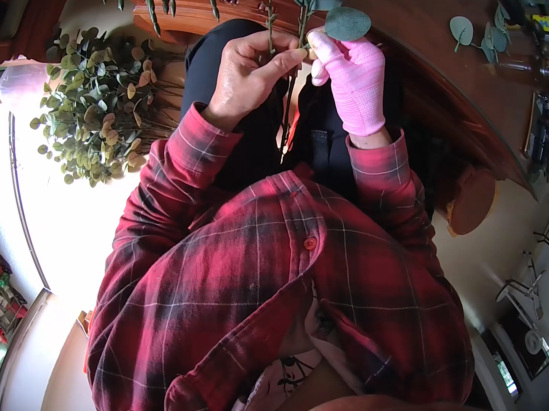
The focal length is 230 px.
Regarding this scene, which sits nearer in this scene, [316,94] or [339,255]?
[339,255]

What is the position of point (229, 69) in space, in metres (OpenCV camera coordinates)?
(-0.045, -0.137, 0.198)

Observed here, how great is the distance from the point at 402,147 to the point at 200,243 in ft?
0.807

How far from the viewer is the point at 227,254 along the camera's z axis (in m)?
0.175

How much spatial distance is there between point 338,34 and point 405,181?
197 mm

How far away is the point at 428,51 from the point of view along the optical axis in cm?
19.6

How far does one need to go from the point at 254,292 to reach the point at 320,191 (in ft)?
0.512

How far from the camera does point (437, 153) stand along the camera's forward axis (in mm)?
589

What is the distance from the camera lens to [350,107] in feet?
0.694

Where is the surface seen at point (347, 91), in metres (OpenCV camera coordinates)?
(0.073, -0.112, 0.198)

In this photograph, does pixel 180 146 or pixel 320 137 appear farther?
pixel 320 137

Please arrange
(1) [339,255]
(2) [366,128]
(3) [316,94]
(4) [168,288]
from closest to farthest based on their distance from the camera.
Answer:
1. (4) [168,288]
2. (1) [339,255]
3. (2) [366,128]
4. (3) [316,94]

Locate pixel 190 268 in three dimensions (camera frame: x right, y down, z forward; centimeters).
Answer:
(-6.8, 5.2, 17.2)

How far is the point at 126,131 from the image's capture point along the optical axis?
60.1 centimetres

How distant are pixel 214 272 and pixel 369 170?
21.0 centimetres

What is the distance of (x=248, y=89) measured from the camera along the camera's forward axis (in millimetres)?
204

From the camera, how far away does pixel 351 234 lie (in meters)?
0.197

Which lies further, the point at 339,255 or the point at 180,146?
the point at 180,146

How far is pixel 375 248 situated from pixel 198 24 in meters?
0.499

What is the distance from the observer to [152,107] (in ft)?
2.035

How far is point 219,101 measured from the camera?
21.9 centimetres

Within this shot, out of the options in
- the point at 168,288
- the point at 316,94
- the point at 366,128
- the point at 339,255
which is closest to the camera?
the point at 168,288

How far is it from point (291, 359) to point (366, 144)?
0.229 meters
